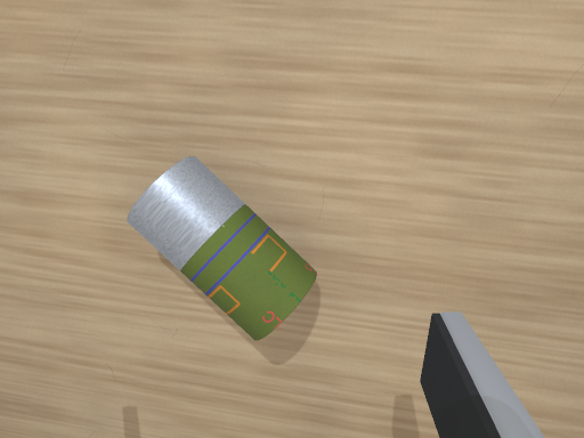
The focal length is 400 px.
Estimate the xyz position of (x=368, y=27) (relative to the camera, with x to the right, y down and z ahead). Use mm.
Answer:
(26, -65, 138)

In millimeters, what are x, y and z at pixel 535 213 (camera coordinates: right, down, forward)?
(87, -2, 143)

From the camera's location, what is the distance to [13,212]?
17.3 cm

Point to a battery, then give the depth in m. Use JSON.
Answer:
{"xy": [222, 246], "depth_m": 0.128}

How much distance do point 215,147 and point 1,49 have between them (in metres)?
0.093

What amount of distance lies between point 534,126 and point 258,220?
0.327ft

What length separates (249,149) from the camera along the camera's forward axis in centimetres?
15.2

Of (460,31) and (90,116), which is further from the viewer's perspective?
(90,116)

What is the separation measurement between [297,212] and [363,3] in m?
0.076

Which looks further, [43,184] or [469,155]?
[43,184]

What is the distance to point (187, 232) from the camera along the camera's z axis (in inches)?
5.03

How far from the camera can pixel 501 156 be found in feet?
0.461

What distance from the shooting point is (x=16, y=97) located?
0.528 ft

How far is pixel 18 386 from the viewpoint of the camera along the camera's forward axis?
19.3 centimetres

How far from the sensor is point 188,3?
5.67 inches

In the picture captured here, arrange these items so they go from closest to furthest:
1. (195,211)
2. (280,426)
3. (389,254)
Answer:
(195,211)
(389,254)
(280,426)

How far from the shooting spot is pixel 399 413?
6.60 inches

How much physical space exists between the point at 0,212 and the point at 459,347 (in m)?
0.188
